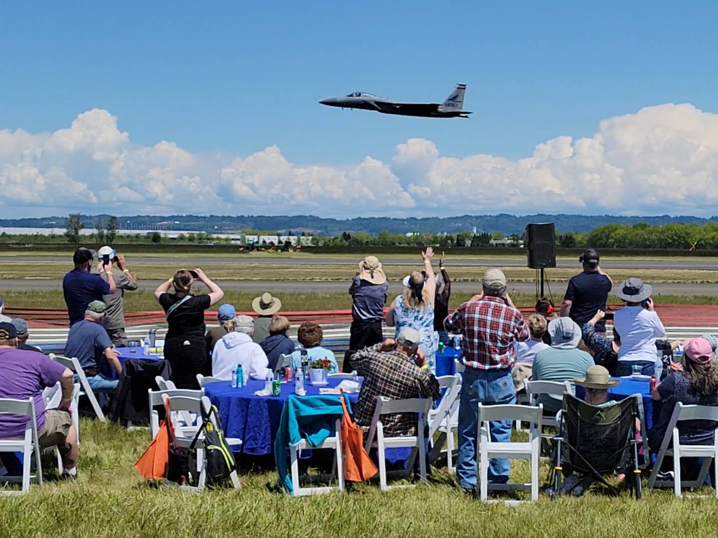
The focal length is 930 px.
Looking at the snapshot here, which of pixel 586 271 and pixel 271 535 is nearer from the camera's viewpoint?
pixel 271 535

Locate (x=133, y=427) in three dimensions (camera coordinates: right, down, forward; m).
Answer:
(-2.53, 1.78, 10.53)

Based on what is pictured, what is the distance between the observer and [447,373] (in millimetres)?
12107

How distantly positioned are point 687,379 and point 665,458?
887 millimetres

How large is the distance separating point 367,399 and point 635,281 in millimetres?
4101

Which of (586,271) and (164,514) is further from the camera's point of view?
(586,271)

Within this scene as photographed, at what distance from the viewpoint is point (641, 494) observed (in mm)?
7373

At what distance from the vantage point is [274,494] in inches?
294

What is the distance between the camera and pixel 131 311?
84.8 ft

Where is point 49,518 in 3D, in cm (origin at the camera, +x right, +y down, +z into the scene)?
(-209, 169, 635)

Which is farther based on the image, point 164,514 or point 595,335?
point 595,335

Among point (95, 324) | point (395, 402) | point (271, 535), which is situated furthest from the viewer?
point (95, 324)

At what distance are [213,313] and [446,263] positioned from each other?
4303 cm

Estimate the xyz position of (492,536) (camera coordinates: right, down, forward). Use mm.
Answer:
(892, 1793, 6232)

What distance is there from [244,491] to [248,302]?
2225 centimetres

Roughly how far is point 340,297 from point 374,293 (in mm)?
21397

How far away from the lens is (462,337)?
7.89m

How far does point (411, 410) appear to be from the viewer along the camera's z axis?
7.64 metres

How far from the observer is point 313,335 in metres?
9.98

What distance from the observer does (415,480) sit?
8.04 meters

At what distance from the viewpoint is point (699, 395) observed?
24.5 feet

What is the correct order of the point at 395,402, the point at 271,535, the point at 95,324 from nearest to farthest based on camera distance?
the point at 271,535 → the point at 395,402 → the point at 95,324

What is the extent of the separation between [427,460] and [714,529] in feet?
8.79
